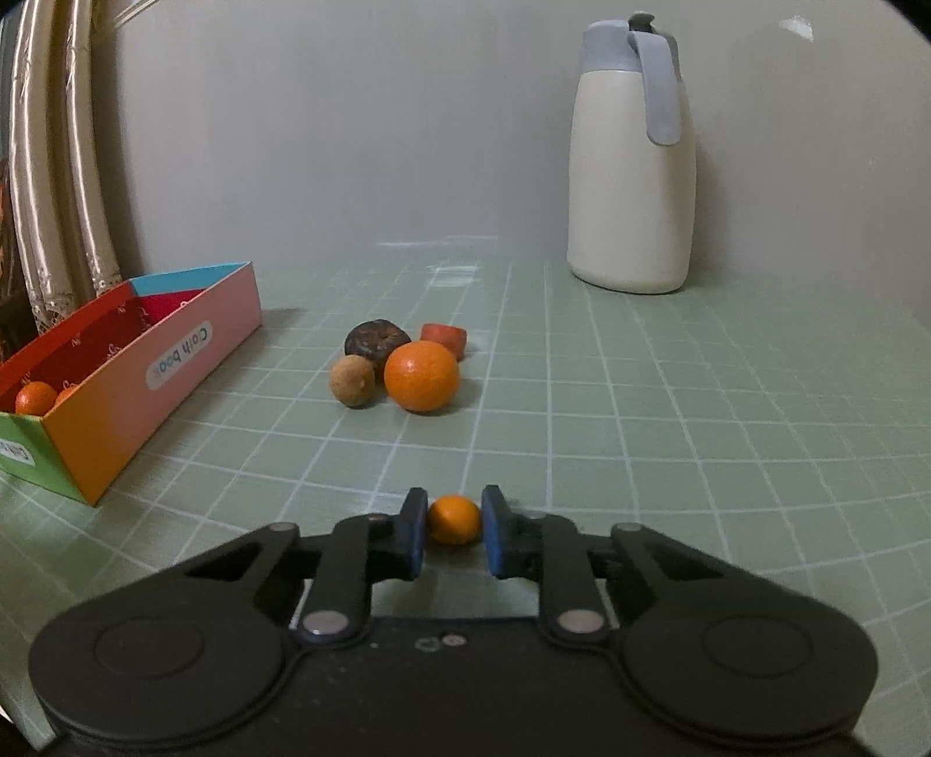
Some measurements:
Input: If a scanner bar swept this photo starting at its right side, which would it pass over sooner, the grey lid at [609, 50] or the tan round fruit at [351, 381]?
Output: the grey lid
Input: Would nudging the dark fruit at [376, 340] leftward in the camera's view give it more room from the grey lid at [609, 50]?
Output: yes
Input: Sweeping upward from the bottom border of the picture, would the tan round fruit at [351, 381] be reached before the grey lid at [609, 50]?
Output: yes
